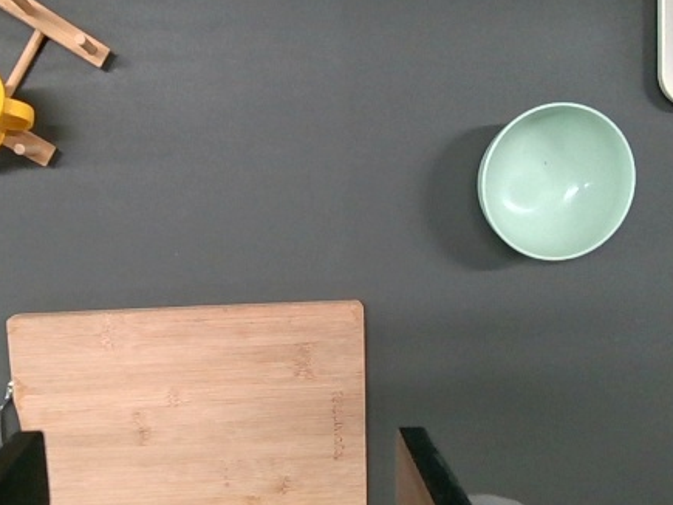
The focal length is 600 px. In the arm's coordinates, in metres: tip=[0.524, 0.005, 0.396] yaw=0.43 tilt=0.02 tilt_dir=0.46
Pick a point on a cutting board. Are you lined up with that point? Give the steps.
Cutting board: pixel (203, 426)
Spot straight below the gripper: (244, 269)
Error right in the picture ≈ -0.042 m
Error up in the picture ≈ -0.149 m
Picture right, in the arm's axes = (cos(yaw), sin(yaw)) = (cos(0.43), sin(0.43)) = (0.909, 0.417)
Picture up, in the arm's axes = (-sin(yaw), cos(yaw)) = (-0.417, 0.909)
Move = error right · picture right + error up · picture up = -0.042 · (0.909, 0.417) + (-0.149) · (-0.417, 0.909) = (0.024, -0.153) m
Goal = tip + move = (0.524, 0.005) + (0.024, -0.153) = (0.548, -0.148) m
Length of the move = √(0.024² + (-0.153)²) = 0.155 m
Lined up (within 0.02 m)? 0.155 ≥ 0.02, so no
